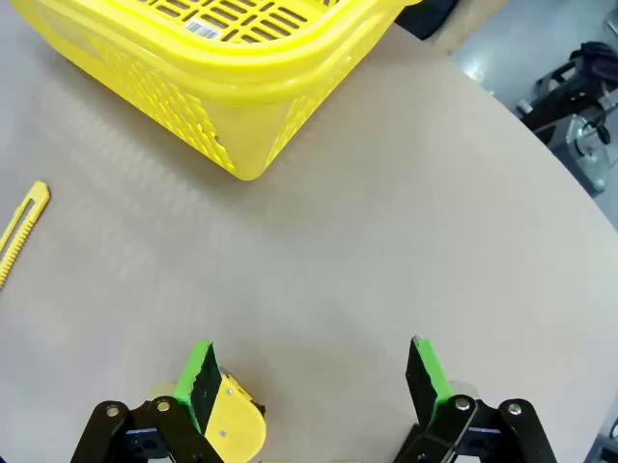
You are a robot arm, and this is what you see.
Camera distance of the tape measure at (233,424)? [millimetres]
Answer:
209 mm
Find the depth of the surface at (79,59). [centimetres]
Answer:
22.4 cm
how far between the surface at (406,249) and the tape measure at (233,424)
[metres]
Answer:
0.184 m
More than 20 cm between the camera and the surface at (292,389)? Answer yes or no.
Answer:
Yes
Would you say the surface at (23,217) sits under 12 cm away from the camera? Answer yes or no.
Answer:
No
